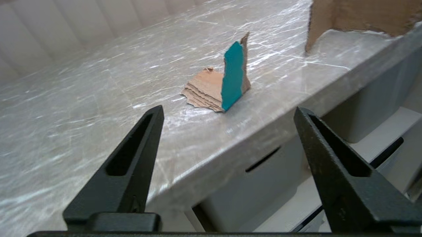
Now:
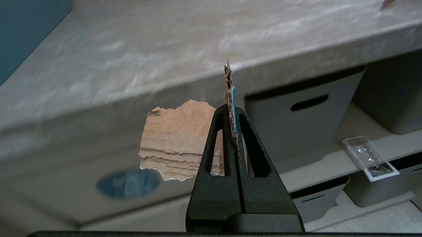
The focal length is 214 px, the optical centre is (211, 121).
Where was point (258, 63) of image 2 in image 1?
[176, 181]
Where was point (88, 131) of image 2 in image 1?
out of view
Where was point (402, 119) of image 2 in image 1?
[352, 130]
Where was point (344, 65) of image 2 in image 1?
[288, 134]
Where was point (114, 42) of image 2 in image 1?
out of view
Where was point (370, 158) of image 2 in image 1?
hidden
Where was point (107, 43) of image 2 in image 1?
out of view
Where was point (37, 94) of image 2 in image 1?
out of view
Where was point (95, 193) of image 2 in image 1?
out of view
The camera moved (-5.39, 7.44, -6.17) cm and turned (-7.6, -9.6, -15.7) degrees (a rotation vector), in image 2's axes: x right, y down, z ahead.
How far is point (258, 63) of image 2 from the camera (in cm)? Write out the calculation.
Same point in image 1: (176, 181)
Lens distortion: small
Without the rotation = (176, 181) rotated by (7.6, 9.6, 15.7) degrees = (202, 144)
Shift in y = 144 − 63 = 81 px
Pixels from centre = 144 − 121 = 23 px
Depth = (focal length × move down − pixels from centre × move ahead) / shift = (214 × 7.44 − 23 × (-6.17)) / 81 = (1592.16 − (-141.91)) / 81 = 1734.07 / 81 = 21.4 cm
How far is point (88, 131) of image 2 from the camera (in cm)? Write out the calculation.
Same point in image 1: out of view, so can't triangulate
Depth by eye ≈ 20.7 cm
